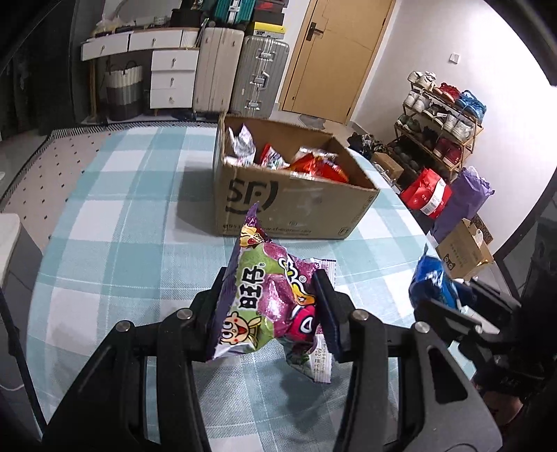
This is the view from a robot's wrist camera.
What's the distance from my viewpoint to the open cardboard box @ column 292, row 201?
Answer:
around 0.291 m
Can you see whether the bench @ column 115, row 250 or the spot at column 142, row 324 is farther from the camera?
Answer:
the bench @ column 115, row 250
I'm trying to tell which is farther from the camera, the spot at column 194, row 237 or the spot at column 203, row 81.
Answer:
the spot at column 203, row 81
